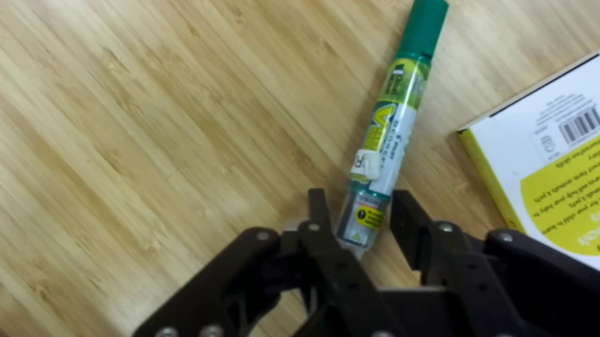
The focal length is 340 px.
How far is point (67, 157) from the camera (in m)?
0.172
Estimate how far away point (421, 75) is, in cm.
16.1
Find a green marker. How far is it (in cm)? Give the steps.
Pixel: (391, 121)
Edges: (370, 119), (411, 132)
Span in pixels = √((411 - 370)² + (132 - 119)²) = 43 px
Real span ≈ 2.0 cm
Depth = focal length × real span / span in pixels = 340 × 2.0 / 43 = 15.8 cm
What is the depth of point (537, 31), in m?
0.185
